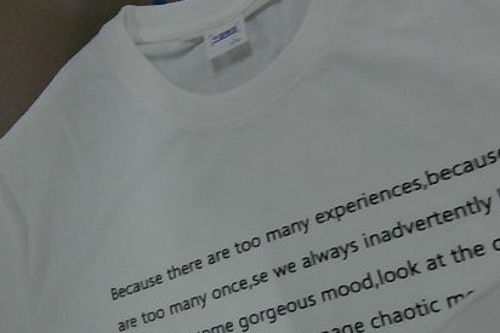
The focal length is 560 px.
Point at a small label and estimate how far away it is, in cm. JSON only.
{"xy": [229, 35], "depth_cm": 37.5}
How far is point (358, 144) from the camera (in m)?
0.334
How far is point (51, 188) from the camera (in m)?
0.430
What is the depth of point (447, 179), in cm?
31.0
